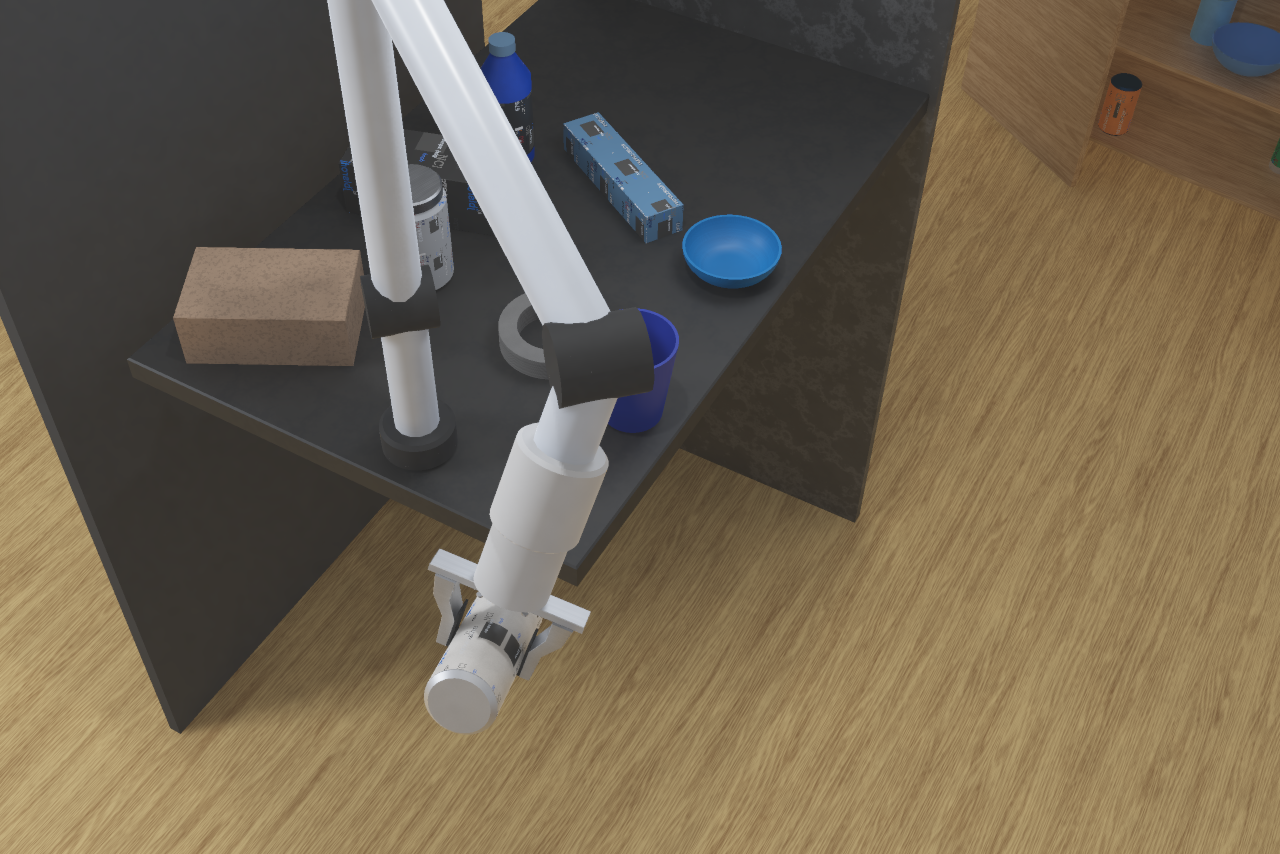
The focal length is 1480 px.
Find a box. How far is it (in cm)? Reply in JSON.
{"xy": [623, 177], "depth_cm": 169.1}
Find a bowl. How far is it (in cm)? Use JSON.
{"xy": [731, 250], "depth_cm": 166.0}
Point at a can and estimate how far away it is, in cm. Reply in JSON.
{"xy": [479, 667], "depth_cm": 102.0}
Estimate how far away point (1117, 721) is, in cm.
224.9
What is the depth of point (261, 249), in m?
1.555
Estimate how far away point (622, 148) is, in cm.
172.7
